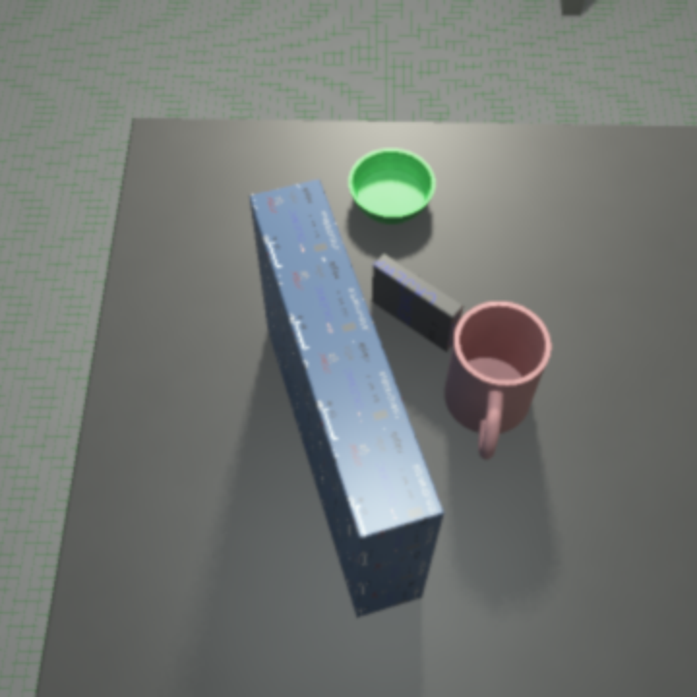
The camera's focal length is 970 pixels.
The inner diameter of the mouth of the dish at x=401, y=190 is 2.6 in.
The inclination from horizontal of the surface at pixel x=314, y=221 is 0°.
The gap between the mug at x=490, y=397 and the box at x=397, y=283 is 0.5 in.
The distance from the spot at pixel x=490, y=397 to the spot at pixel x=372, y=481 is 6.4 in.
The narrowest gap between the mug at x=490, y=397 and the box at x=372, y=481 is 2.6 in.
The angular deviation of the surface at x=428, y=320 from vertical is 0°.
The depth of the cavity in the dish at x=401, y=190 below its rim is 0.7 in.
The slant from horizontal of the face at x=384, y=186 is 0°.
